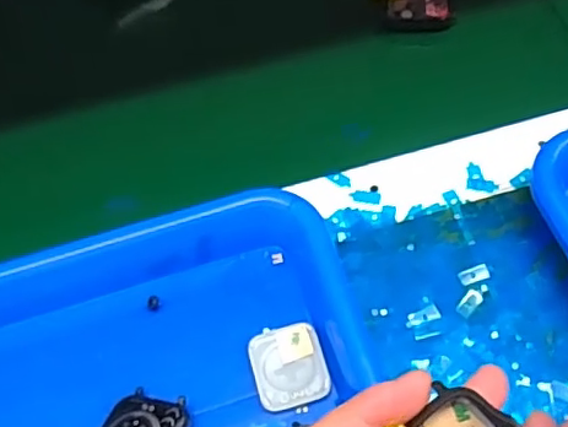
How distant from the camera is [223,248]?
1.143 feet

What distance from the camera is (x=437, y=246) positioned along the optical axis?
1.146ft

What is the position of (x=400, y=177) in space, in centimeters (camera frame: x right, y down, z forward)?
(6.4, -1.9, 37.4)

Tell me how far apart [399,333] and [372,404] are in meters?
0.135

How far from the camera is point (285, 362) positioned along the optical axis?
319 millimetres

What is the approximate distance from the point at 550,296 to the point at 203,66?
36.47 inches

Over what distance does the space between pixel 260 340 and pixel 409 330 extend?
2.83 inches

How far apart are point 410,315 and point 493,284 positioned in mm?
47

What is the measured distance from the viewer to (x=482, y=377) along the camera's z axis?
21.2 cm

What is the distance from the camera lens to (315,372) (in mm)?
313

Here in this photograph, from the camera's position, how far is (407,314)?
0.328m

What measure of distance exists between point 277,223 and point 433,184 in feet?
0.300

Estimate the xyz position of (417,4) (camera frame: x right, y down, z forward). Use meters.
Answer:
(0.085, -0.130, 0.443)

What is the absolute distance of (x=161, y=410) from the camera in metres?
0.301

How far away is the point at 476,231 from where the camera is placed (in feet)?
1.154

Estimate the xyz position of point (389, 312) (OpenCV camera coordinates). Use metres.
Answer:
(0.052, 0.049, 0.330)

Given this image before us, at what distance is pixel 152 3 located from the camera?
3.497 feet

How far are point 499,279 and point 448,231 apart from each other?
38 mm
